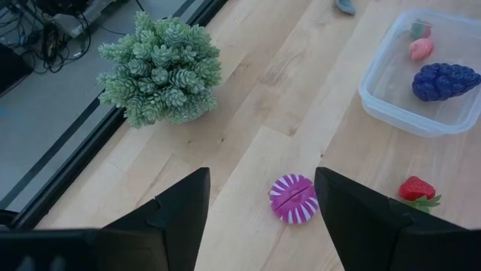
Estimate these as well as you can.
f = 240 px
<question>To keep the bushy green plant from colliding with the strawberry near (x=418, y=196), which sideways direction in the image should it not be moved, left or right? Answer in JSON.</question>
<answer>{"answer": "right"}</answer>
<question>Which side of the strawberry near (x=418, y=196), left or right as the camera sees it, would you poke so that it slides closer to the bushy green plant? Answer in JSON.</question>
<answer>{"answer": "right"}</answer>
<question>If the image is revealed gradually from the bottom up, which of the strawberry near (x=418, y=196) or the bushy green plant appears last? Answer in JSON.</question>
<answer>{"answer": "the bushy green plant"}</answer>
